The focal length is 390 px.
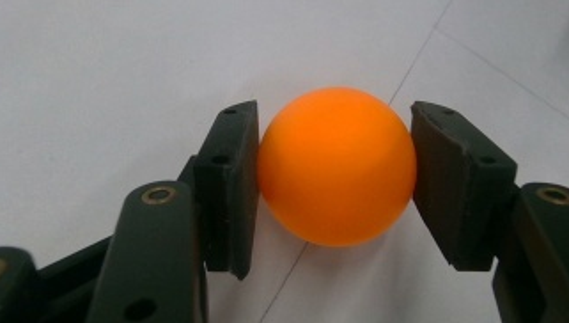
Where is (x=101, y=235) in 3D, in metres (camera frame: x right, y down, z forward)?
(-0.049, 0.020, 0.107)

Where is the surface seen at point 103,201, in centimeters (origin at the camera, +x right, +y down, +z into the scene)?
(-5.0, 1.1, 11.0)

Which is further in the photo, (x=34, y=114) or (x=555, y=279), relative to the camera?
(x=34, y=114)

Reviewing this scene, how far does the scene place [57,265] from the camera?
0.230 feet

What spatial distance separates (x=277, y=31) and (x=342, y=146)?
0.260 feet

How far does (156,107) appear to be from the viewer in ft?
0.401

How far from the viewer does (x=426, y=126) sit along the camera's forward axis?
0.304 ft

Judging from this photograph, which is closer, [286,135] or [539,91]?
[286,135]

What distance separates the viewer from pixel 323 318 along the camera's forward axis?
0.357 feet

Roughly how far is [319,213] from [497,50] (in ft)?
0.414

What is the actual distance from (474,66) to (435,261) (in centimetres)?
8.1

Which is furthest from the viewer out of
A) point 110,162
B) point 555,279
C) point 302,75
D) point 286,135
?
point 302,75

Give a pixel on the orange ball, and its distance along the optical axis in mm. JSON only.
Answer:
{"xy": [337, 167], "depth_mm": 74}

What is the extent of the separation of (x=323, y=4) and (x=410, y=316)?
0.375 ft

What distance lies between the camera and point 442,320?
0.114m

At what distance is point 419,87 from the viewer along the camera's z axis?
0.142 m

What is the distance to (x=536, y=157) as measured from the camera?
0.460 ft

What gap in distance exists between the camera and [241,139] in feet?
0.280
